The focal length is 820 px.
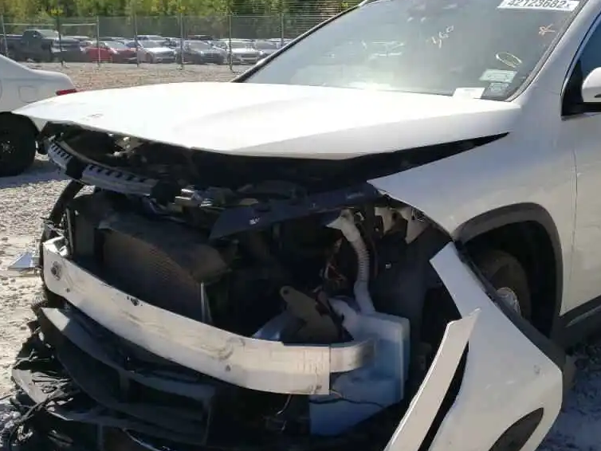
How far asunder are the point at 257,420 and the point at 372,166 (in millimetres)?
895

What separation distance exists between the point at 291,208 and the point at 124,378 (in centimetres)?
88

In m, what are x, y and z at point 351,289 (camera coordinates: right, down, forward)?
(0.17, 0.21, 2.69)

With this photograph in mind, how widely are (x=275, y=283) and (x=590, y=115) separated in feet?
5.38

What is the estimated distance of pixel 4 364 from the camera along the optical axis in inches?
171

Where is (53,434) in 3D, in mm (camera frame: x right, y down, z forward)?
(-873, 743, 2976)

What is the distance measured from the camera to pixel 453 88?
11.2 feet

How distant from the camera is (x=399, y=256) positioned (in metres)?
2.64

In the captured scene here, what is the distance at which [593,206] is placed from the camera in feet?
11.2

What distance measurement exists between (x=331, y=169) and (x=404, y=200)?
0.28m

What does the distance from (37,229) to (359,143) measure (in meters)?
5.30

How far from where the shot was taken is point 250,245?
263cm

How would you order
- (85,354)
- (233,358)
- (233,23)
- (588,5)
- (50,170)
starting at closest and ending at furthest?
(233,358)
(85,354)
(588,5)
(50,170)
(233,23)

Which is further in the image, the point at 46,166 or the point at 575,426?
the point at 46,166

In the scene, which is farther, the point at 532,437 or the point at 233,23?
the point at 233,23

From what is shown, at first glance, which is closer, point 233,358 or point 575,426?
point 233,358

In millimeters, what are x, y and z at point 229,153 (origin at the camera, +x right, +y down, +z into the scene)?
(-203, -207, 2386)

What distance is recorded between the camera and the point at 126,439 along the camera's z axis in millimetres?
2799

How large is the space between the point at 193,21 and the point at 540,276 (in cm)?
3674

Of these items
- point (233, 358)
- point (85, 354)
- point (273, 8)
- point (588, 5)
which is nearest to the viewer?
point (233, 358)

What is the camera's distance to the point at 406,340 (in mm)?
2532

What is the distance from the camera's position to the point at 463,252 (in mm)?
2588

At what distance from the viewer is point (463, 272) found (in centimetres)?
251
